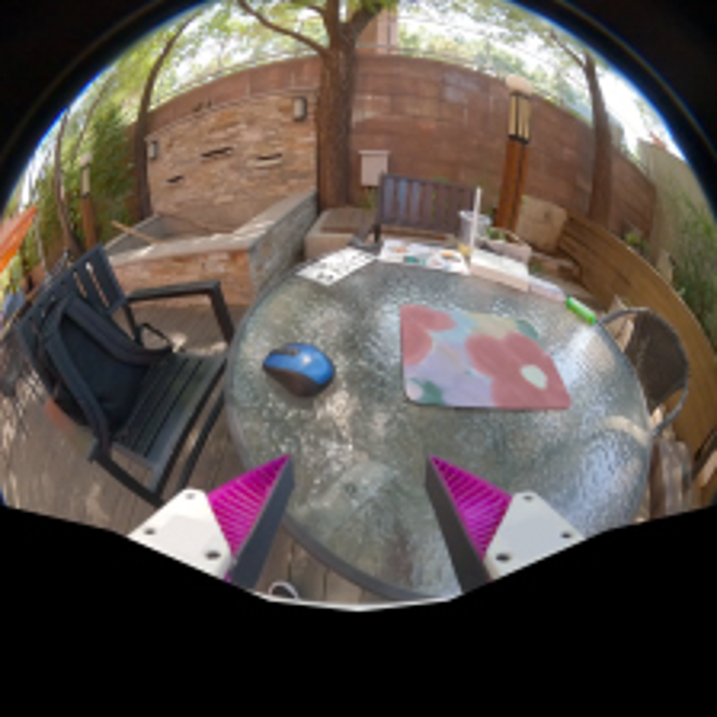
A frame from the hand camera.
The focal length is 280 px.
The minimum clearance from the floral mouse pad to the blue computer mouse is 3 inches.
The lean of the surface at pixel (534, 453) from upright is 90°.
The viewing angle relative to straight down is 46°.
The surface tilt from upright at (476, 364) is 90°.
